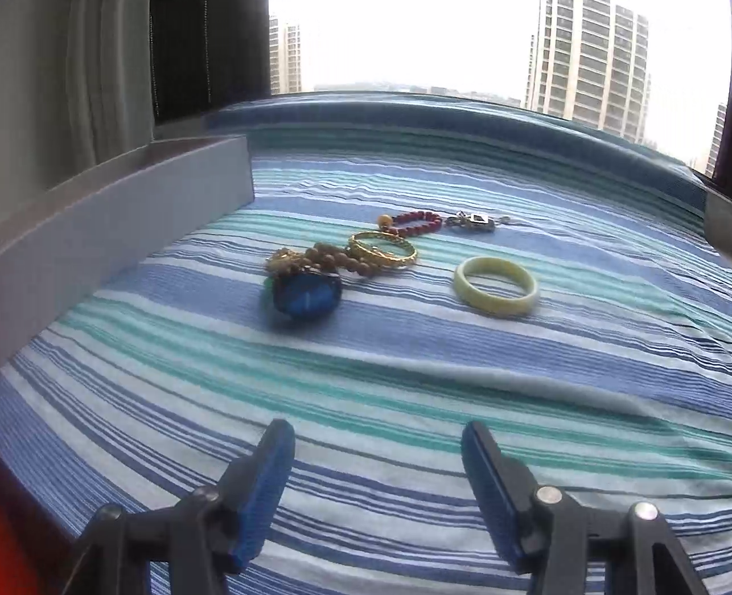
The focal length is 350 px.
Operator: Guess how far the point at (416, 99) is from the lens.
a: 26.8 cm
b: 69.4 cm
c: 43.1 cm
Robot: b
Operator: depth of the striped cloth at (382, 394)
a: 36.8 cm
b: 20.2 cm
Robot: b
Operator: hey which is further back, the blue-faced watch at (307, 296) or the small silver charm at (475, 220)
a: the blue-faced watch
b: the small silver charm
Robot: b
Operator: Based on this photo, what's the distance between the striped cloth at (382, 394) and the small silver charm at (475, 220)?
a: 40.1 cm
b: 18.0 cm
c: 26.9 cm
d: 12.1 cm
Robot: c
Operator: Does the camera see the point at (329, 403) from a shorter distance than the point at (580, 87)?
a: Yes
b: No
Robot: a
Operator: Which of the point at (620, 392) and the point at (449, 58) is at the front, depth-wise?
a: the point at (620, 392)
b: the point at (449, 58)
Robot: a
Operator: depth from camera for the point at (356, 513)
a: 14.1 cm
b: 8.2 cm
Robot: a
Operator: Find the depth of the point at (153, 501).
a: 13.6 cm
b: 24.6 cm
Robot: a
